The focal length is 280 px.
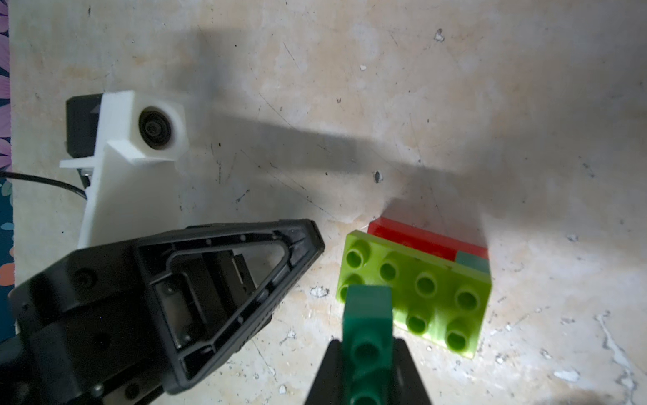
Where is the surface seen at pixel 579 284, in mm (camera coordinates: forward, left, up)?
(123, -125, -38)

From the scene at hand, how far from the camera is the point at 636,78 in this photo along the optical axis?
0.105 m

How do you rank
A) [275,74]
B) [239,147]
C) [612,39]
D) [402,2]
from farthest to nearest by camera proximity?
[239,147], [275,74], [402,2], [612,39]

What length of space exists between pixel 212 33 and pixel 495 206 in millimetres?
230

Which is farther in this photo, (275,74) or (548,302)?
(275,74)

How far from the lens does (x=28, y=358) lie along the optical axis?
4.40 inches

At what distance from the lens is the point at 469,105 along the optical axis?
0.458ft

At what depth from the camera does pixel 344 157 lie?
0.178 metres

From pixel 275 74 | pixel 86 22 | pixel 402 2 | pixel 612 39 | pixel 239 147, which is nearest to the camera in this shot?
pixel 612 39

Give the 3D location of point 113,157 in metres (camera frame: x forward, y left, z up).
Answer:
(0.147, 0.098, 0.020)

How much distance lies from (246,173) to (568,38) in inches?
8.12

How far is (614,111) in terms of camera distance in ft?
0.361

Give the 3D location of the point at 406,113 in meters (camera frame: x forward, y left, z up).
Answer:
(0.156, -0.049, 0.048)

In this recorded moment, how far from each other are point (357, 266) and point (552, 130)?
0.369ft

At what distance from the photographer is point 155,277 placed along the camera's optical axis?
0.125m

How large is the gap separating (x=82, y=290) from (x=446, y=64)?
0.599 ft

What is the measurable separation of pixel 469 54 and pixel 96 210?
195mm

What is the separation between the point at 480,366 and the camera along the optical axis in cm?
14.9

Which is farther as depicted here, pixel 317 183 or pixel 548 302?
pixel 317 183

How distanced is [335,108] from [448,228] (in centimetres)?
9.7

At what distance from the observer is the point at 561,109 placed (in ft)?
0.393

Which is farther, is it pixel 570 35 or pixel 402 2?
pixel 402 2

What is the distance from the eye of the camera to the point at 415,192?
0.158m
